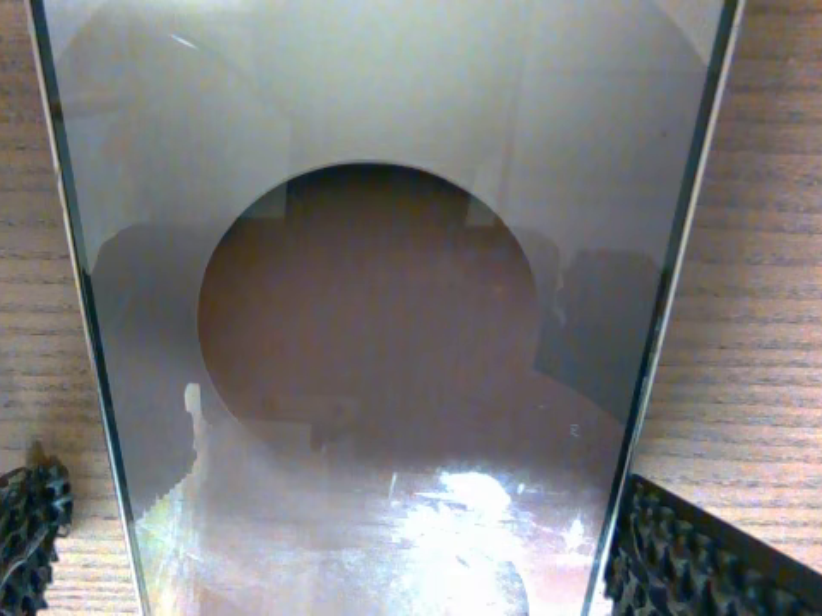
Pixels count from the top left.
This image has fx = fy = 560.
**Say how far the tool tip is from the phone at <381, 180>.
(A) 6 cm
(B) 8 cm
(C) 11 cm**
(A) 6 cm

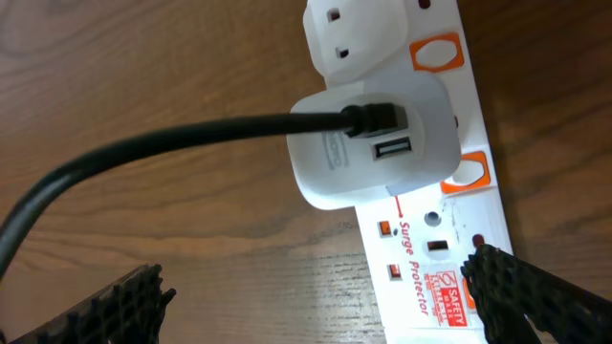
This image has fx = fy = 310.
**Say how far the tool tip is from the white adapter at <354, 171>. A rough figure will do.**
5 cm

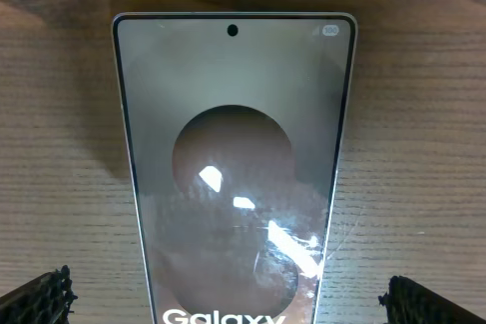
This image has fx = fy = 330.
**Say how far the tool tip is from the phone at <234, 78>.
(A) 15 cm
(B) 7 cm**
(B) 7 cm

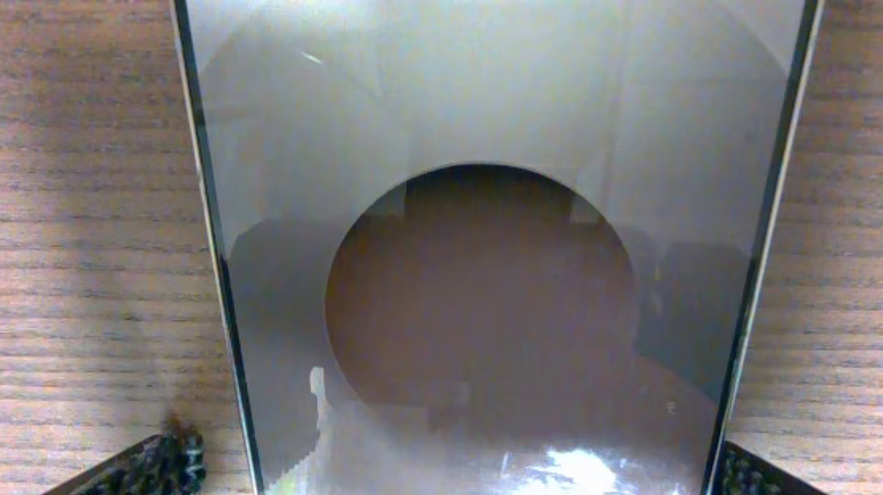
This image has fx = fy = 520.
**Say how far the tool tip is from the phone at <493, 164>.
(A) 9 cm
(B) 6 cm**
(B) 6 cm

